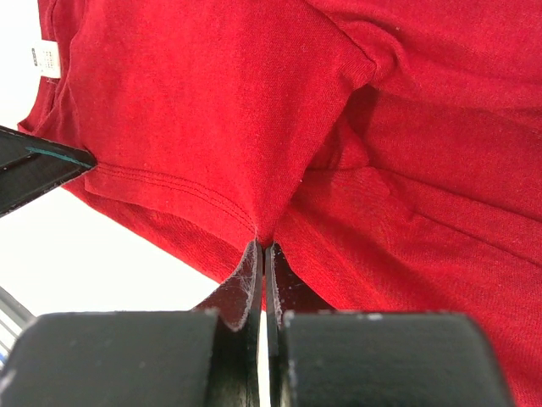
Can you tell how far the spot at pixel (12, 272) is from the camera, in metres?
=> 0.343 metres
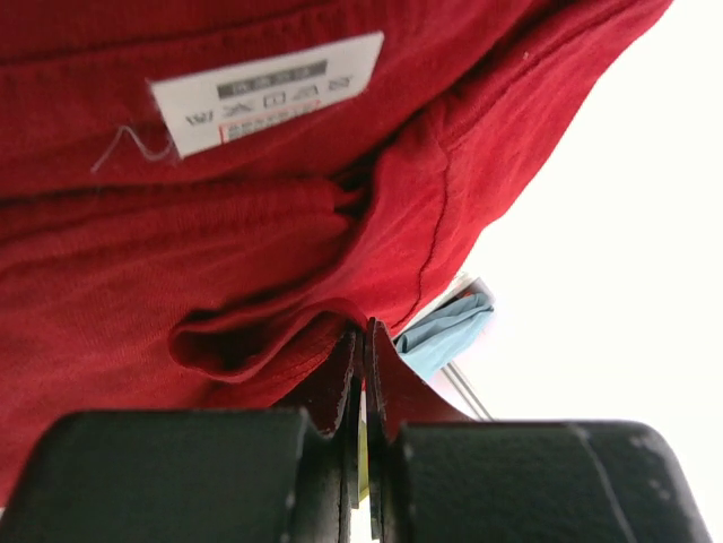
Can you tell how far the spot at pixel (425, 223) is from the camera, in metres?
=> 0.151 metres
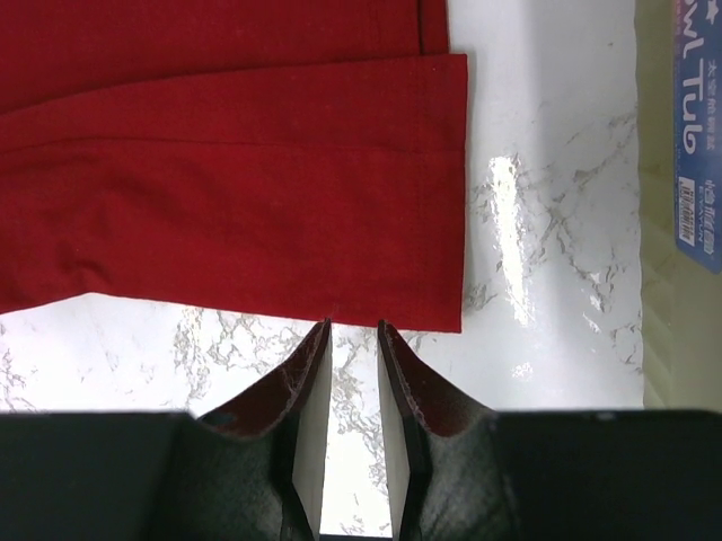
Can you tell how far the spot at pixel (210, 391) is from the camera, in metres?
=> 0.272 metres
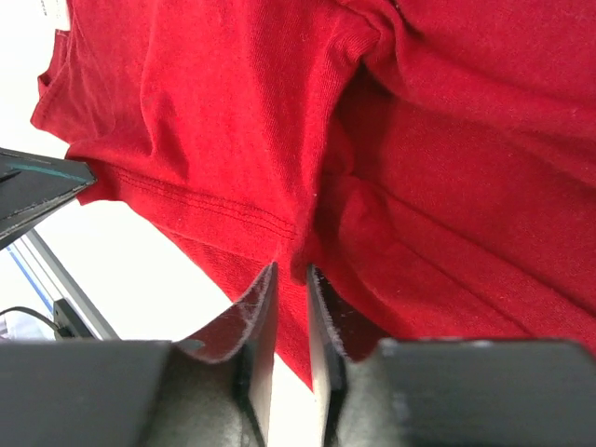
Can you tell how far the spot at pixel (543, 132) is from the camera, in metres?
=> 0.101 metres
